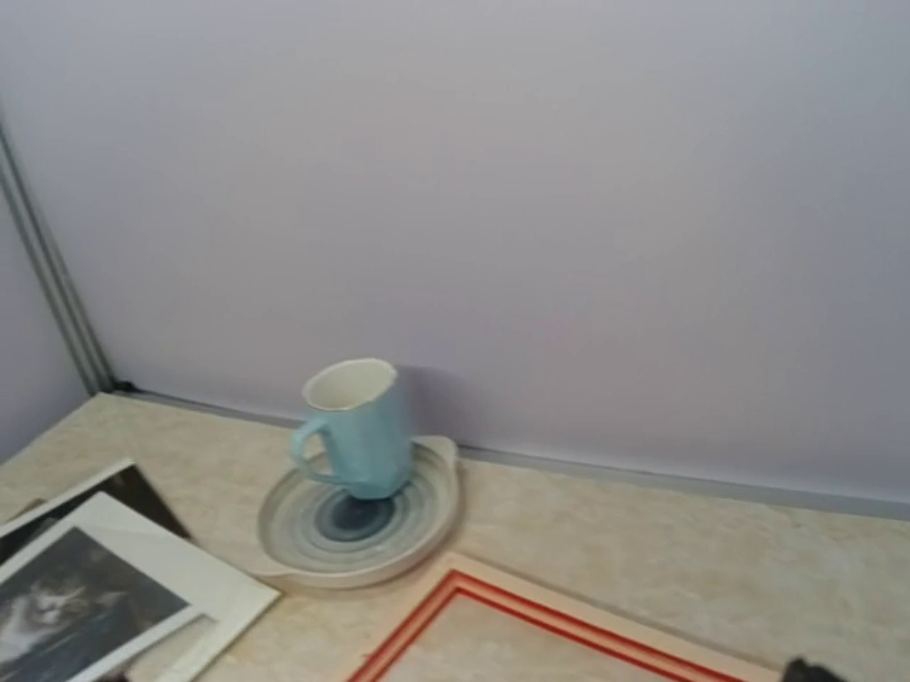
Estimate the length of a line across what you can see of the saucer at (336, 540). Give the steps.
Physical size ≈ 18.0 cm
Edges: (262, 545), (460, 493)
Size in pixels = √((460 − 262)² + (545 − 493)²) = 205 px
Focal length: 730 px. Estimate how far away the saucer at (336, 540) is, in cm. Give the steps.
Depth = focal length × physical size / size in pixels = 730 × 18.0 / 205 = 64.1 cm
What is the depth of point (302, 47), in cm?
59.0
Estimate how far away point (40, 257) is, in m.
0.91
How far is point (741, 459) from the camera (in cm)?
59.7
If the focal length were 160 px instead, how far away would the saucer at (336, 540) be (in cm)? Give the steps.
Depth = focal length × physical size / size in pixels = 160 × 18.0 / 205 = 14.0 cm
